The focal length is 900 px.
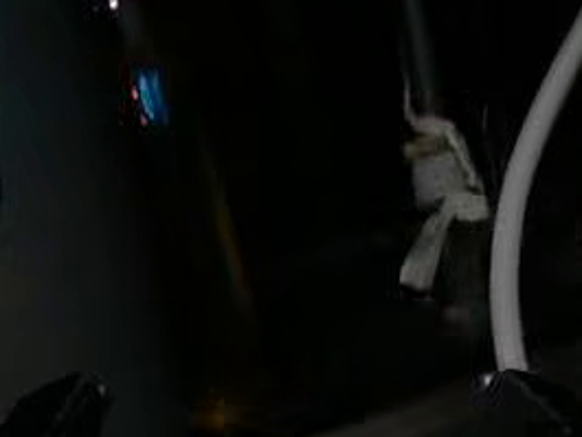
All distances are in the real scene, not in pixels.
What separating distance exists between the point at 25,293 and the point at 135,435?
0.08 meters

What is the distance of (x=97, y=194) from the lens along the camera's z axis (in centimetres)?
36.3

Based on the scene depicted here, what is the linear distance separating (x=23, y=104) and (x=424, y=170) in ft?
0.80

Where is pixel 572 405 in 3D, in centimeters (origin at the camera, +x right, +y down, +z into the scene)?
(2.9, 1.9, 9.3)

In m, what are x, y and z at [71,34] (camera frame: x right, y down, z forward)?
(-0.087, -0.072, 0.354)

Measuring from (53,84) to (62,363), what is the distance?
0.11 m

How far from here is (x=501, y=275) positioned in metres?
0.36

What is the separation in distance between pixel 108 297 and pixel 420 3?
237 millimetres

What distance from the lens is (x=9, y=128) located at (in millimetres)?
335

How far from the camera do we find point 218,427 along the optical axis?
0.45 metres

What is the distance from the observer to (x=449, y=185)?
0.50m

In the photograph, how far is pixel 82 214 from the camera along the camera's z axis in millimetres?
356

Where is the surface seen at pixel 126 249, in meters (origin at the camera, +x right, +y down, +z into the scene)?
(-0.070, 0.013, 0.376)

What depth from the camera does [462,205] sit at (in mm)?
486

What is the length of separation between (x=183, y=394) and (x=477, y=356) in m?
0.17

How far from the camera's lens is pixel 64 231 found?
0.35 meters

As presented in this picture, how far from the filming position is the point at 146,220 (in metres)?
0.40
